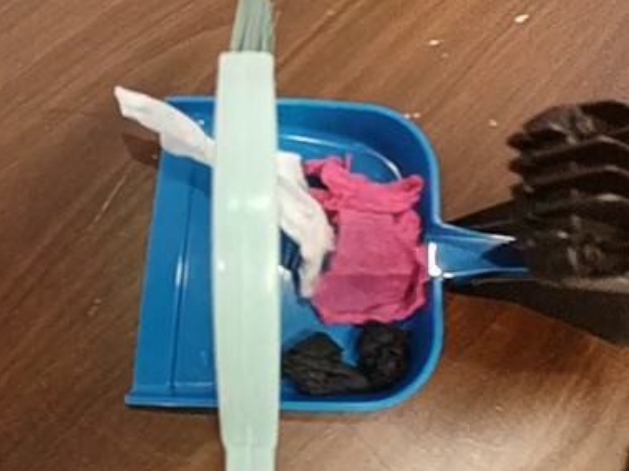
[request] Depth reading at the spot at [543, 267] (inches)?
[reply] 3.9 in
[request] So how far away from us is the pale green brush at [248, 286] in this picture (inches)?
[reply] 3.1 in
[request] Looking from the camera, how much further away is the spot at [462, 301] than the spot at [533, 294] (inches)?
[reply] 1.8 in
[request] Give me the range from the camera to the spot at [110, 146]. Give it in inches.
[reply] 8.8 in
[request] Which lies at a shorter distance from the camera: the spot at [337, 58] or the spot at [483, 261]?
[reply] The spot at [483, 261]
